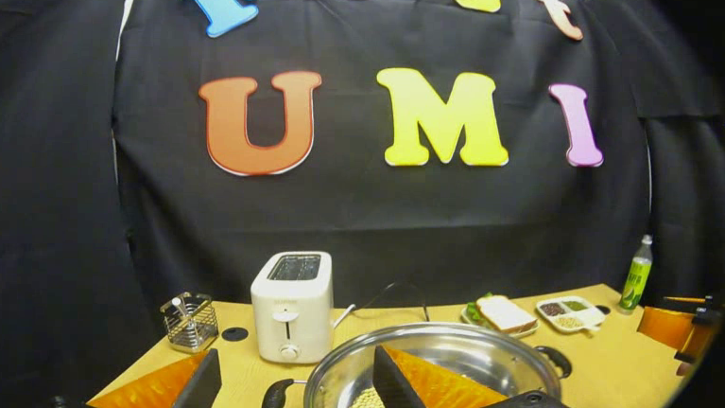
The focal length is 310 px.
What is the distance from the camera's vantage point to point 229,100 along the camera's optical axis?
0.675m

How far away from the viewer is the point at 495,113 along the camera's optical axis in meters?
0.754

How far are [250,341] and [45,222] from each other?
559 mm

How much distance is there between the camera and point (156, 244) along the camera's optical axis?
653mm

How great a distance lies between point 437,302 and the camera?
755 mm

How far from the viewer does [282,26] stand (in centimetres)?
68.0

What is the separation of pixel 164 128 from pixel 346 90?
0.490 metres

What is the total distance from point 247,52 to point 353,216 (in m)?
0.570

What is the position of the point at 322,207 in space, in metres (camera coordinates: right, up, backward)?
(-0.095, -0.010, -0.723)

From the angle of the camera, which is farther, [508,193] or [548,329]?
[508,193]

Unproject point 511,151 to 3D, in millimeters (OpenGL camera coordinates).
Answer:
(420, 166, -757)

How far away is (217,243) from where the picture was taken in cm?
68.4

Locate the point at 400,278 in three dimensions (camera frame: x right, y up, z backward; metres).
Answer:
(0.101, -0.212, -0.743)

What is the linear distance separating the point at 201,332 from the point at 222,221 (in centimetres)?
35.2

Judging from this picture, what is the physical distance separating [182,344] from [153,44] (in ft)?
3.025

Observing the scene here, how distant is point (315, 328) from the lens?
40.9 cm

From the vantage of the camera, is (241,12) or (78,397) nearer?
(78,397)

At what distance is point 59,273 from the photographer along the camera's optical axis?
0.400 metres

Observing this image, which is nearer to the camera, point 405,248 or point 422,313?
point 422,313

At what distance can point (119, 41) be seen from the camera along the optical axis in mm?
597

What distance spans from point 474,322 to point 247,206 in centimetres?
60.3
